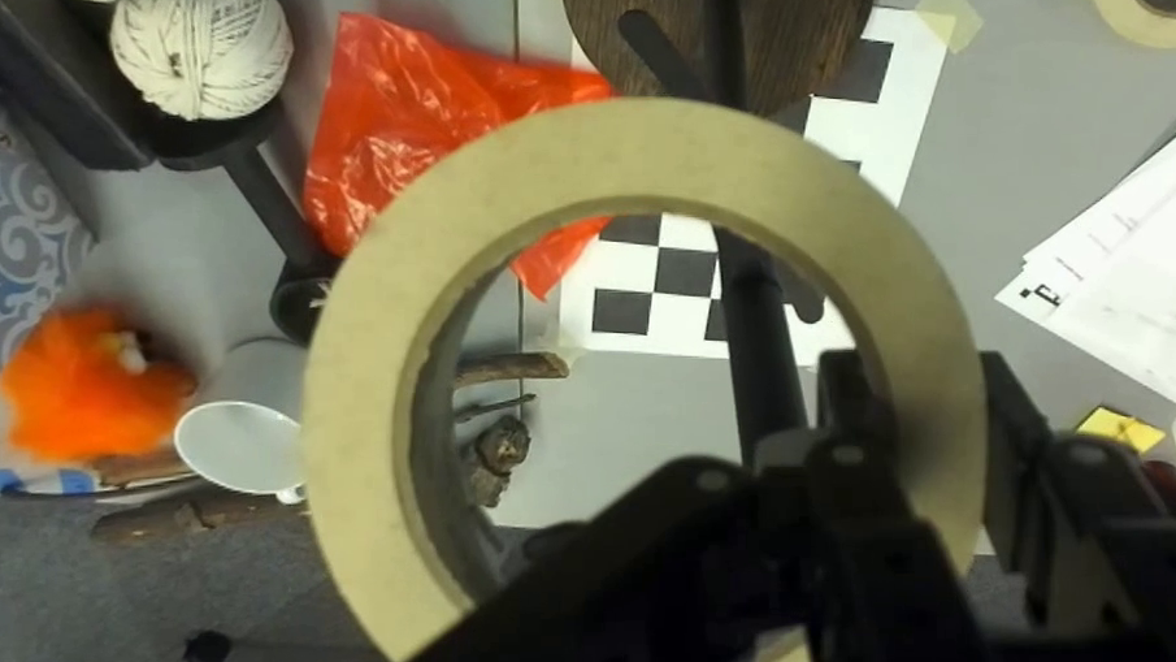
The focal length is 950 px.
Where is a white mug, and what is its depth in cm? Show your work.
Pixel: (239, 428)
Endpoints: (239, 490), (240, 344)
Size in pixels = sqrt((240 - 239)^2 + (490 - 344)^2) = 146 px
True size: about 10.2 cm
Depth = focal length * true size / size in pixels = 950 * 10.2 / 146 = 66.4 cm
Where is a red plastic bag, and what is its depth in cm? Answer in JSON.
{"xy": [424, 96], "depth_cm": 53.7}
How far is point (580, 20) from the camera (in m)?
0.530
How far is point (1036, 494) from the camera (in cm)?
12.1
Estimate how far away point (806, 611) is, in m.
0.125
